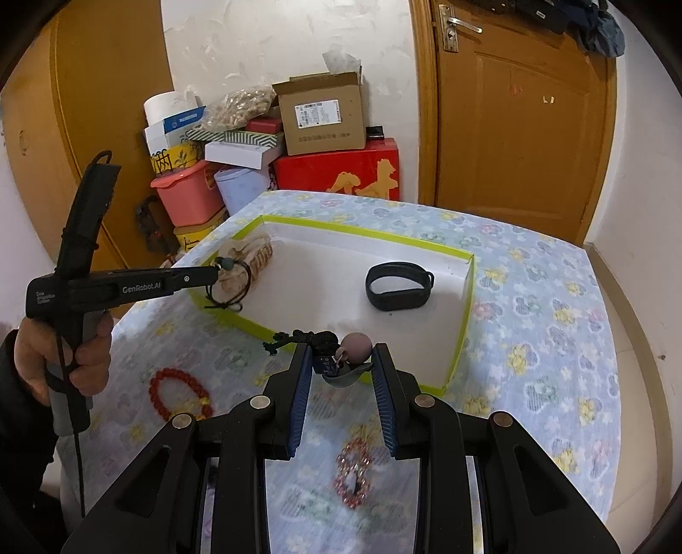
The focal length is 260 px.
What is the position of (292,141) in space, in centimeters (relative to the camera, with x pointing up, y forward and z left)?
(44.7, 71.5, 14.5)

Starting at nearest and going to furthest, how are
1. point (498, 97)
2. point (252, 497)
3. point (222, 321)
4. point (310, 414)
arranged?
point (252, 497) → point (310, 414) → point (222, 321) → point (498, 97)

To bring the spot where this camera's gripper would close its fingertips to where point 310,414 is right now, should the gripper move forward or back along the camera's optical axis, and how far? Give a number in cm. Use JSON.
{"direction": "forward", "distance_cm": 5.0}

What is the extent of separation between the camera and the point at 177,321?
0.261 meters

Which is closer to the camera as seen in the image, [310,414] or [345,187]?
[310,414]

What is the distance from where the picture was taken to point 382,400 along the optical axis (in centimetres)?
8.6

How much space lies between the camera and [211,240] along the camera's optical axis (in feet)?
1.254

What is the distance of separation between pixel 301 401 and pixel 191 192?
2.867 feet

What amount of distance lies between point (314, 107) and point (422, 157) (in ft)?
1.387

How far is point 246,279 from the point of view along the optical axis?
27.0 cm

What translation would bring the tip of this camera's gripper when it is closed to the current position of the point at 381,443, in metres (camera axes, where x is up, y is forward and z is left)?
(-0.073, 0.028, -0.028)

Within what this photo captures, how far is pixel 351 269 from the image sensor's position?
287 mm

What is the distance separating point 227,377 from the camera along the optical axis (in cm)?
20.7

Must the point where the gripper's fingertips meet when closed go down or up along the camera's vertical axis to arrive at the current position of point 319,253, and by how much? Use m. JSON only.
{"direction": "up", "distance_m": 0.076}

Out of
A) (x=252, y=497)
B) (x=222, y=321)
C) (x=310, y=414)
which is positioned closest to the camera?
(x=252, y=497)

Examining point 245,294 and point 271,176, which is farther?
point 271,176

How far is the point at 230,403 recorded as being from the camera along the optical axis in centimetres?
18.8

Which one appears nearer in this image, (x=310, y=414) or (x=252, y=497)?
(x=252, y=497)

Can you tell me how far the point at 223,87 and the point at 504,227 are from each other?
103.6cm

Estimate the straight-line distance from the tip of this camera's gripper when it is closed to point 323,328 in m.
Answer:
0.107

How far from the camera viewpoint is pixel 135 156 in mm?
616

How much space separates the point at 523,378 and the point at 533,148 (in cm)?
96.1

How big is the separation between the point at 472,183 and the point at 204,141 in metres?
0.949

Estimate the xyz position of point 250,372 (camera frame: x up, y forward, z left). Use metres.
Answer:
(-0.075, 0.210, 0.077)

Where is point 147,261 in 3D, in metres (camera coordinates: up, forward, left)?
(0.087, 0.753, 0.684)

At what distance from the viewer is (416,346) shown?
0.210 m

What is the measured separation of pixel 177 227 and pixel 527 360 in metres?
1.046
